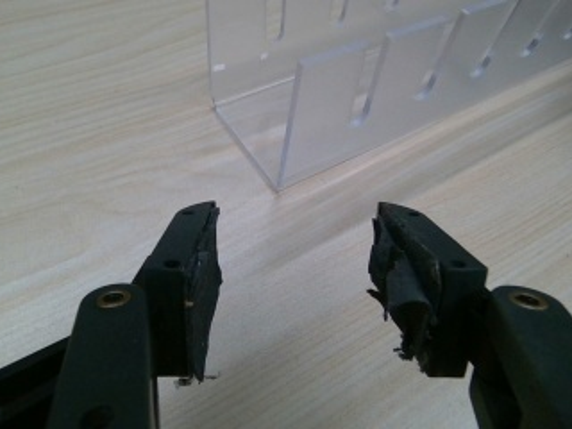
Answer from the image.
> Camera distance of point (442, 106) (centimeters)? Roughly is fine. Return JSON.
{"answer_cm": 22}
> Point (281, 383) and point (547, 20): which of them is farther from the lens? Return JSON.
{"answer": "point (547, 20)"}
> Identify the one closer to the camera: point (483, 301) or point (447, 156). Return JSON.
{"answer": "point (483, 301)"}
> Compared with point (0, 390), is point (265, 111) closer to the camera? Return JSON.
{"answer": false}
